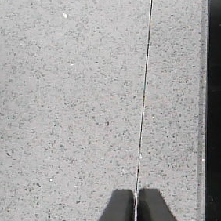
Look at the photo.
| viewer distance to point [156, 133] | 36.0 centimetres |
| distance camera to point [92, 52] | 40.6 centimetres |
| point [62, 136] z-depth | 37.1 centimetres |
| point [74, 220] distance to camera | 33.6 centimetres |
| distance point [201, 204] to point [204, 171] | 3.0 centimetres |
